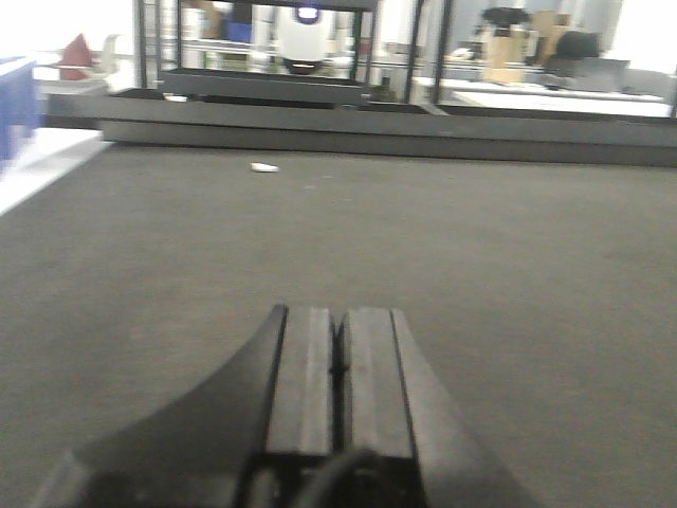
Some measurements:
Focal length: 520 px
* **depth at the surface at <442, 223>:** 65.3 cm
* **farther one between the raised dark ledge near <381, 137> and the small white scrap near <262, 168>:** the raised dark ledge
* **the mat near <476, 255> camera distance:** 56.3 cm
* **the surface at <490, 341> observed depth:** 40.4 cm
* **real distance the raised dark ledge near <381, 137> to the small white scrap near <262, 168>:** 25.8 cm
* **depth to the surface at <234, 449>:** 6.7 cm
